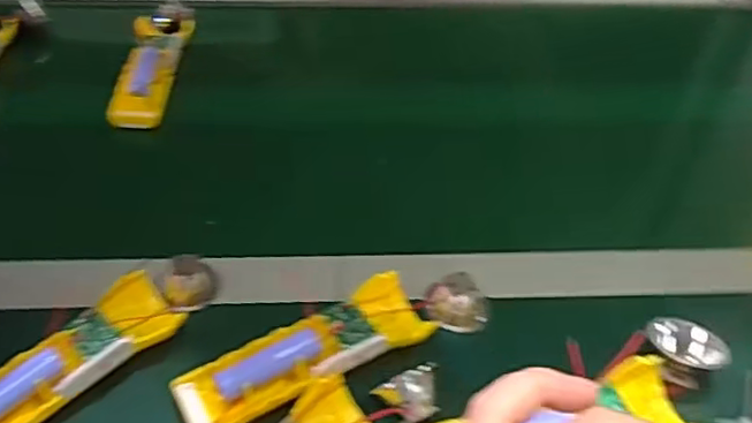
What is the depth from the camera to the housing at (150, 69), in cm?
70.3
